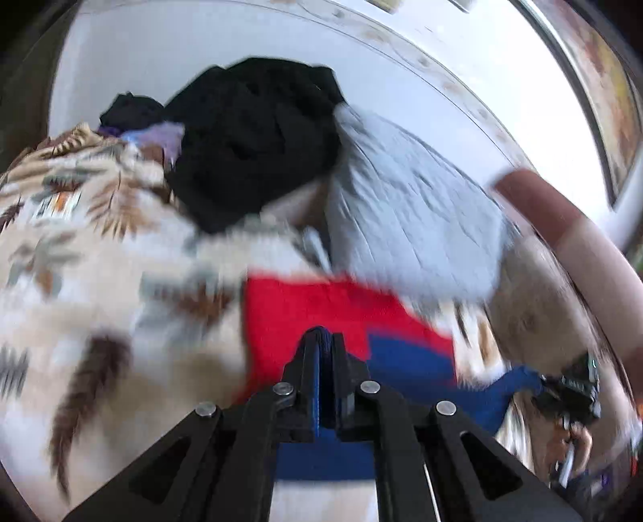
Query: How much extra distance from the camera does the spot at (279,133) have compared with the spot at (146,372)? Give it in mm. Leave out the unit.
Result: 210
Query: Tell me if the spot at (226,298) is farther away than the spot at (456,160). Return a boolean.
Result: False
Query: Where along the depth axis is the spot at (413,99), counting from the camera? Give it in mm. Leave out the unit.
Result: 578
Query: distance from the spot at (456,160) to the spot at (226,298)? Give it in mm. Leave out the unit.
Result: 853
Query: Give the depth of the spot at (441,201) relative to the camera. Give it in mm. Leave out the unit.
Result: 475
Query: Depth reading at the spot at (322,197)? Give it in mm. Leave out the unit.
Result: 481
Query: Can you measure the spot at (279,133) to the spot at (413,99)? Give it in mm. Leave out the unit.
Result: 489
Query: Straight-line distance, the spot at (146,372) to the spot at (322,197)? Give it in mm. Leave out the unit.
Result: 427
